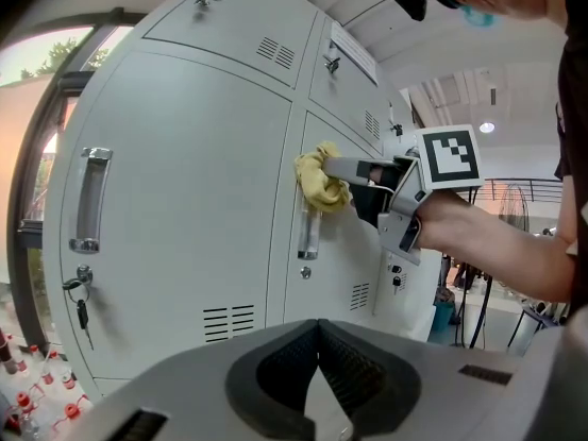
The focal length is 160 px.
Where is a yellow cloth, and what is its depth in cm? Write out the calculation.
Pixel: (325, 192)
Opposite edges: (315, 152), (328, 211)
Size in the image = √((328 - 315)² + (211 - 152)²) = 60 px
Real size ≈ 8.7 cm
Depth = focal length · real size / size in the image = 160 · 8.7 / 60 = 23.2 cm
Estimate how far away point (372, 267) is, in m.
0.399
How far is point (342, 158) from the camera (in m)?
0.192
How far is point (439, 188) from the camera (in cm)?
13.0
